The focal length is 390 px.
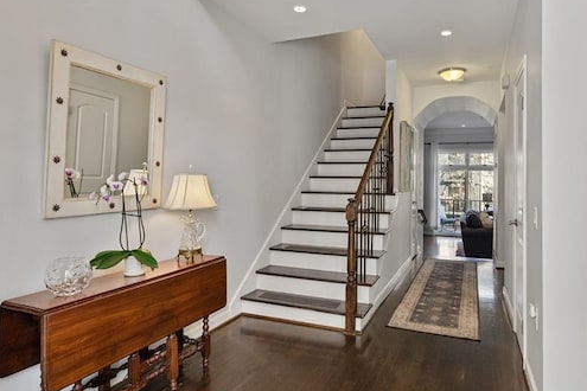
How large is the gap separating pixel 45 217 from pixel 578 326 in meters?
2.70

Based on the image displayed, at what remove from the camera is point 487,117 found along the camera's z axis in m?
5.90

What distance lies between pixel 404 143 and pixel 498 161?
142cm

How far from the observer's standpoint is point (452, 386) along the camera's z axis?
7.75 feet

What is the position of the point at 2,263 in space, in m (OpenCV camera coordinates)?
(-1.34, 0.31, 1.94)

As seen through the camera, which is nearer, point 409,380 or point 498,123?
point 409,380

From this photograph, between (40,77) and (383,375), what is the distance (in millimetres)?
2576

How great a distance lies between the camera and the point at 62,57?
2.07 meters

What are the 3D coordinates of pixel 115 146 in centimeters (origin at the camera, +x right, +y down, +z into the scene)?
(-105, -30, 240)

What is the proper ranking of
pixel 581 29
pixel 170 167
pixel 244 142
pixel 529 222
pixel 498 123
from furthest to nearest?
pixel 498 123
pixel 244 142
pixel 170 167
pixel 529 222
pixel 581 29

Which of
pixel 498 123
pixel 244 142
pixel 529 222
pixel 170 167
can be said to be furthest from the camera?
pixel 498 123

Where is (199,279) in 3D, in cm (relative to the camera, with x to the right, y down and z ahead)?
(-59, 53, 259)

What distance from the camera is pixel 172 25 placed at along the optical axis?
282cm

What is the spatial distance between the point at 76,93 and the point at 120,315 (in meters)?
1.19

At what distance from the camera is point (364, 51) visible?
7320 millimetres

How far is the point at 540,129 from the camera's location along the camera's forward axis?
6.45 feet

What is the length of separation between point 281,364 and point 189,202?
4.15ft

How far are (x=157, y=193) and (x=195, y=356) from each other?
119 centimetres

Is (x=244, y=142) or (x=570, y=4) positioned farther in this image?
(x=244, y=142)

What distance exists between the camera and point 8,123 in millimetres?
1915

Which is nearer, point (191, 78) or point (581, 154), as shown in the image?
point (581, 154)

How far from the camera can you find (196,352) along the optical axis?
8.83 ft

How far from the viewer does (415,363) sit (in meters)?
2.68
